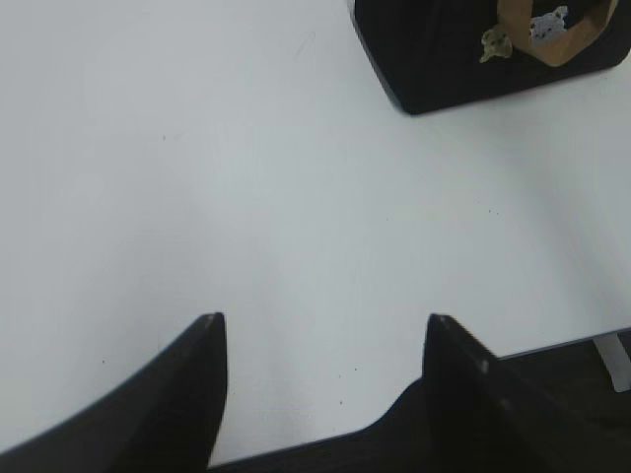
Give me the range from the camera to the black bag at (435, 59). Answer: 421mm.
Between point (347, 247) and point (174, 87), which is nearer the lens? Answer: Point (347, 247).
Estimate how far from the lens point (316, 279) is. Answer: 377mm.
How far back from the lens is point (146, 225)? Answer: 392mm.
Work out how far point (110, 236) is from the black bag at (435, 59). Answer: 308mm.
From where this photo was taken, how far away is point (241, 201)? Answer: 409mm.
